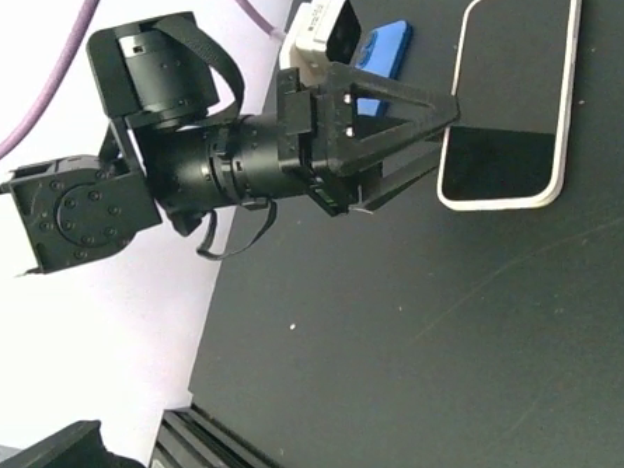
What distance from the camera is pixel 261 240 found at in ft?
2.130

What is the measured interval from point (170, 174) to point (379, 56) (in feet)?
0.845

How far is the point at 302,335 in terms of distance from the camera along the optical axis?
1.641ft

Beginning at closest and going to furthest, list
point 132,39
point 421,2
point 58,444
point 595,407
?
point 58,444
point 595,407
point 132,39
point 421,2

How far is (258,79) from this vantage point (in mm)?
855

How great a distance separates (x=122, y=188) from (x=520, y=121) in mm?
239

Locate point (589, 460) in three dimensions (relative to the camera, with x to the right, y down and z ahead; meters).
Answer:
(0.127, 0.103, 0.235)

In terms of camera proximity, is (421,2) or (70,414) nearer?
(421,2)

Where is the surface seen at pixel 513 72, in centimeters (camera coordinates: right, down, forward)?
(12.9, -10.4, 34.5)

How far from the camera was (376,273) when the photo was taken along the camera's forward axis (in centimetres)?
42.5

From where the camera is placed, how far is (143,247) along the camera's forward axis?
30.03 inches

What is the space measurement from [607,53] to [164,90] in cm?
24.7

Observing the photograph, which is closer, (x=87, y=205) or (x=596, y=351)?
(x=596, y=351)

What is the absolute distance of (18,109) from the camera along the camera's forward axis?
702 millimetres

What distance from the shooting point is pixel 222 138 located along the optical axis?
13.35 inches

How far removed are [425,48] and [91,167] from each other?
0.286 meters

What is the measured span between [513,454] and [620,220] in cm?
13.1

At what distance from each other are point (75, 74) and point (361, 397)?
0.574 m

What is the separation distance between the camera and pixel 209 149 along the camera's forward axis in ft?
1.121

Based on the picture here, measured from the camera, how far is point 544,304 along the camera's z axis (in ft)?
0.923

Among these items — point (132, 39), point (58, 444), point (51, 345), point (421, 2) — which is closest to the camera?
point (58, 444)

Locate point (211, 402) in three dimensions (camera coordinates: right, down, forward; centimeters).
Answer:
(-11.7, 19.7, 64.2)

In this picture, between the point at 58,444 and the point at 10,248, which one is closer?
the point at 58,444
